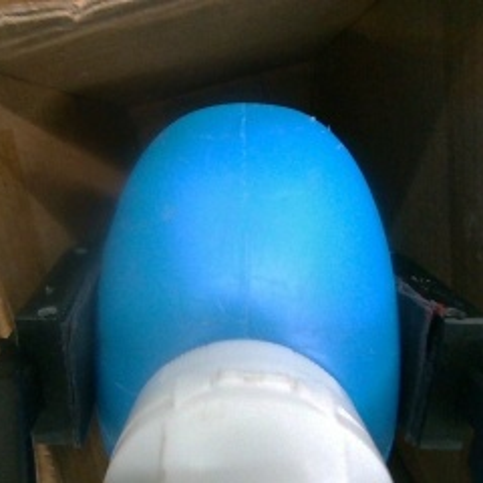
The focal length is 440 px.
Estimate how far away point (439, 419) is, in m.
0.07
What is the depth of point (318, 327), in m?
0.07
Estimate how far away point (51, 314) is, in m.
0.07
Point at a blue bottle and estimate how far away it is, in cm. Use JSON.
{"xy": [248, 250], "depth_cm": 7.2}
